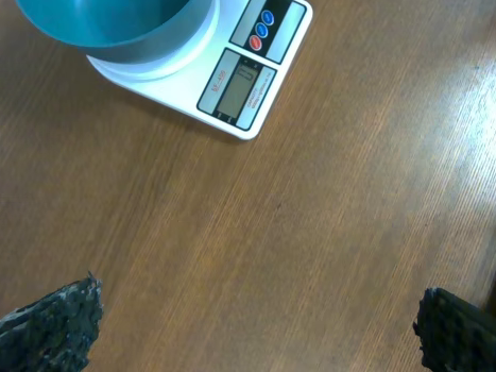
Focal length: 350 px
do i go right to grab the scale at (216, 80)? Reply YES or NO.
NO
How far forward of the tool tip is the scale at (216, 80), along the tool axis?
Approximately 10.5 in
